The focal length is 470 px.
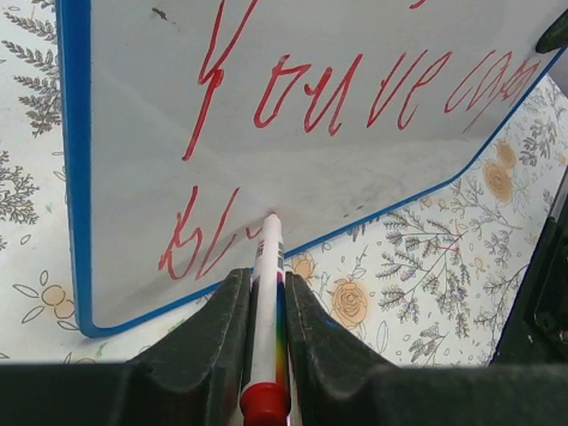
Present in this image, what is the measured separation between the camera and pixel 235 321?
9.8 centimetres

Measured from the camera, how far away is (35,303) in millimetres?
199

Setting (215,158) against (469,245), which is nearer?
(215,158)

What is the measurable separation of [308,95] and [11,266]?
147 mm

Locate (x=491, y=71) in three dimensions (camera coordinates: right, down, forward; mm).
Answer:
(109, -75, 250)

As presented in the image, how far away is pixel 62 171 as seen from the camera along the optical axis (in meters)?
0.23

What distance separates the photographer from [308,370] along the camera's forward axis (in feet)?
0.24

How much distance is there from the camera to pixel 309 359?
7.8 centimetres

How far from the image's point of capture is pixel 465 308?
34.3cm

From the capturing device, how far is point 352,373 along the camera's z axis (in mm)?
71

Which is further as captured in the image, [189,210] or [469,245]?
[469,245]

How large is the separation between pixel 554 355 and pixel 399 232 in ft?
0.58

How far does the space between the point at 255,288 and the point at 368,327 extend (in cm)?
17.3

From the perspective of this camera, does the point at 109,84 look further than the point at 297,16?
No

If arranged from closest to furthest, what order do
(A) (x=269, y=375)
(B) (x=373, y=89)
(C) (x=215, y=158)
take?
(A) (x=269, y=375) → (C) (x=215, y=158) → (B) (x=373, y=89)

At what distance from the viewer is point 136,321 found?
0.21 meters

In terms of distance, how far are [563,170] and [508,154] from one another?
96 millimetres

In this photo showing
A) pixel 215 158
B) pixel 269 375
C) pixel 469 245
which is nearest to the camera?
pixel 269 375

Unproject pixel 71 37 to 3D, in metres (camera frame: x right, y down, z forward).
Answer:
(-0.046, -0.038, 0.100)

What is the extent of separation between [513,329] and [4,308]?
348 mm

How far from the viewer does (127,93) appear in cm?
11.7

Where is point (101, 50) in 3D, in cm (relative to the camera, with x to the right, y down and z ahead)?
(-4.1, -3.7, 10.5)

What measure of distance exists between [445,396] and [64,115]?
109 millimetres
